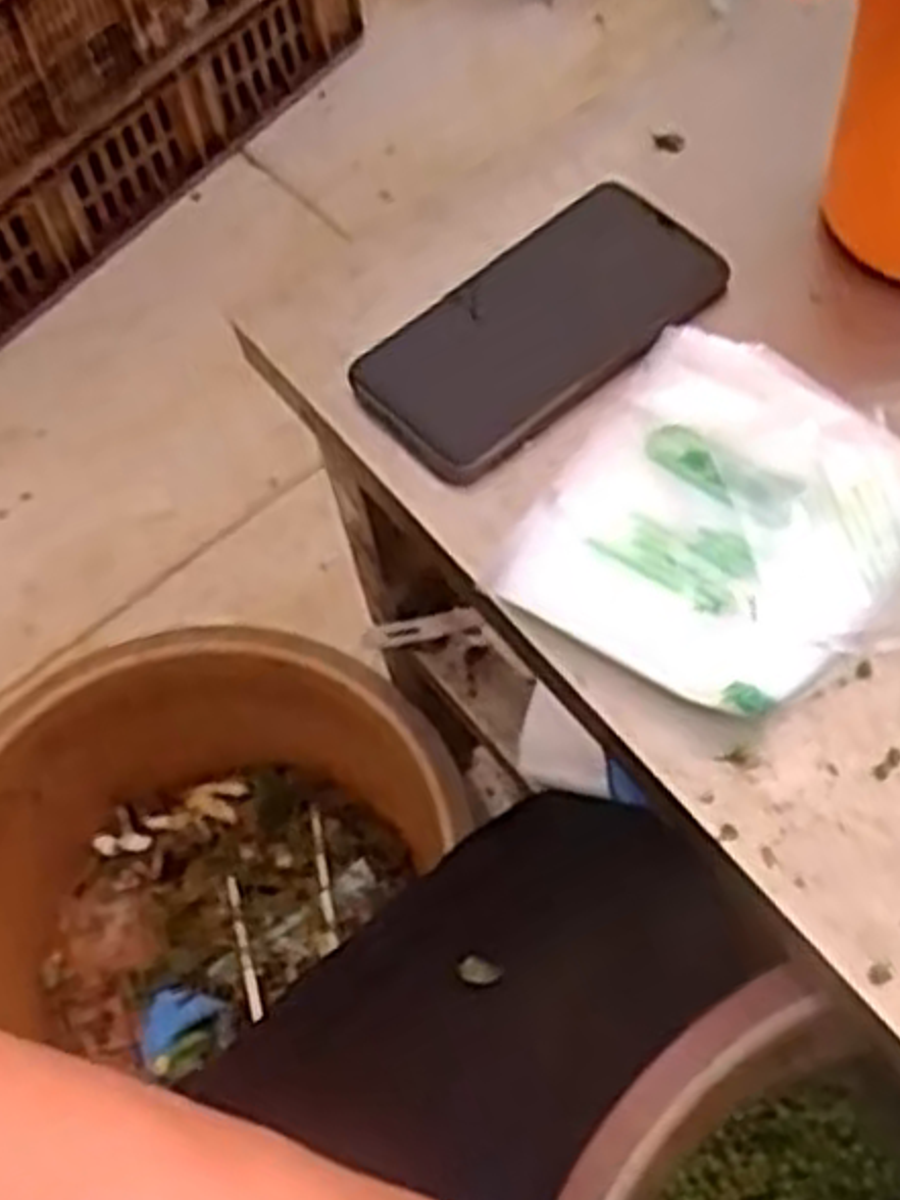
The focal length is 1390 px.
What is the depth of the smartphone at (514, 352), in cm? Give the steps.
Opposite edges: (392, 438), (679, 223)
True size across the line of sight ≈ 14.7 cm
Apparent size = sqrt((679 - 392)^2 + (438 - 223)^2) = 359 px
Depth = focal length * true size / apparent size = 1390 * 14.7 / 359 = 56.9 cm
